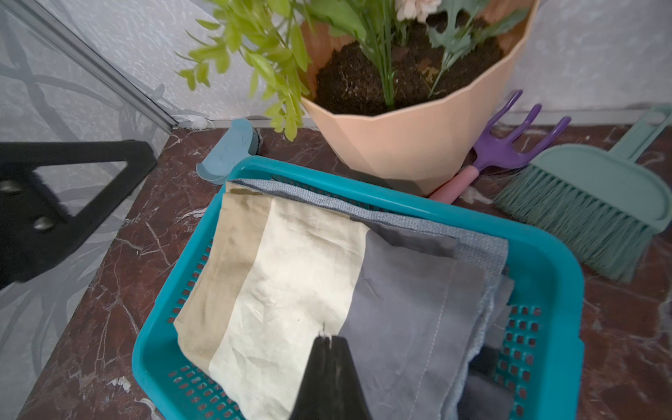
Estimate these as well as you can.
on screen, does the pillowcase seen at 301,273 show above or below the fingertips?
above

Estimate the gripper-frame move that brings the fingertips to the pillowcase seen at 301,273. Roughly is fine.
0.03 m left, then 0.07 m down, then 0.12 m forward

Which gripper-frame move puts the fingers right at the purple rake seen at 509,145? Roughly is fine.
0.23 m right, then 0.02 m up, then 0.25 m forward

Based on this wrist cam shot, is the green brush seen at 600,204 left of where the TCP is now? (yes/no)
no

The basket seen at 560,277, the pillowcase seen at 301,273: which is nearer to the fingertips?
the pillowcase

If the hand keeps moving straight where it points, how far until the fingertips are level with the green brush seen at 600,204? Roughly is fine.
0.17 m

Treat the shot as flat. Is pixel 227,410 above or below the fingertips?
below

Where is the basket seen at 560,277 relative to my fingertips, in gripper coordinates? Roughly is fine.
0.16 m right, then 0.02 m down, then 0.07 m forward

